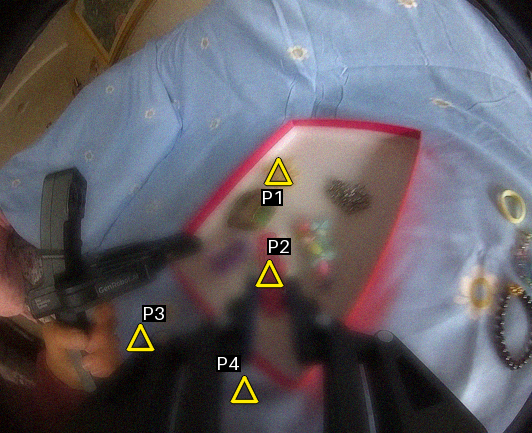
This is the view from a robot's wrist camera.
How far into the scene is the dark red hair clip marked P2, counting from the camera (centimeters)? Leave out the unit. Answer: 11.9
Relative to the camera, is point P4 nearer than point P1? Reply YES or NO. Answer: YES
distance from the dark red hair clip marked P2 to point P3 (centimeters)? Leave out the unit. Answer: 19.0
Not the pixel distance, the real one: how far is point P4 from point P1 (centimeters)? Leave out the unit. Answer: 22.8
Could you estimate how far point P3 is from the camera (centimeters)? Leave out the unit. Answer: 17.7
